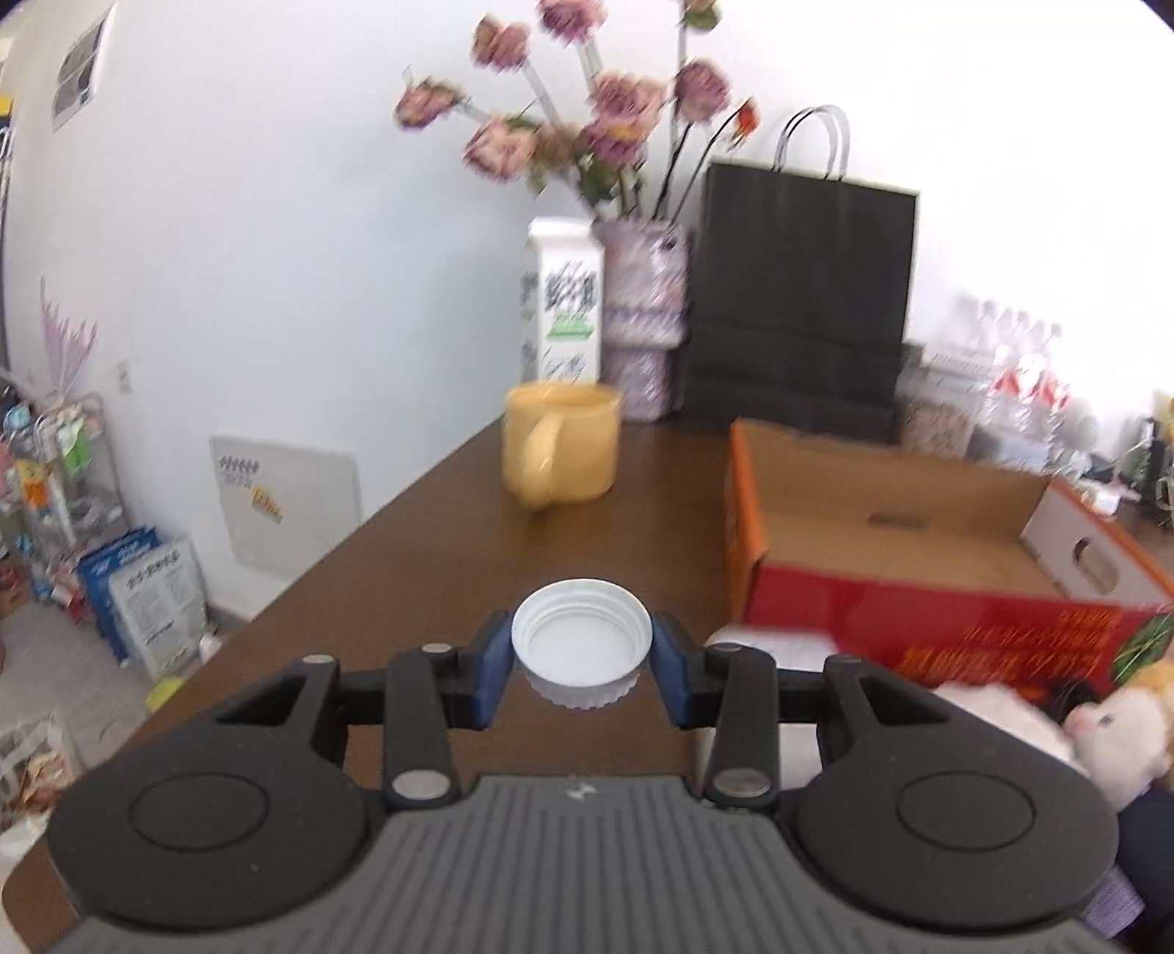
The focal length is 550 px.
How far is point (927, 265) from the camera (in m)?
0.587
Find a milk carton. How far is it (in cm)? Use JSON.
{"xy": [564, 269], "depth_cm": 55.3}
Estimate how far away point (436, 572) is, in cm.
33.9
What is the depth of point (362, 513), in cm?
96.7
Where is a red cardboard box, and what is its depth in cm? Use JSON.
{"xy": [939, 571], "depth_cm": 35.8}
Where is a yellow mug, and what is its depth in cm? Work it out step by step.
Pixel: (560, 432)
Edge pixels: (502, 444), (618, 449)
Apparent size = √((618 - 502)² + (449 - 444)²) = 116 px
True size ≈ 9.3 cm
Distance from the camera = focal length · true size / apparent size = 550 · 9.3 / 116 = 44.1 cm
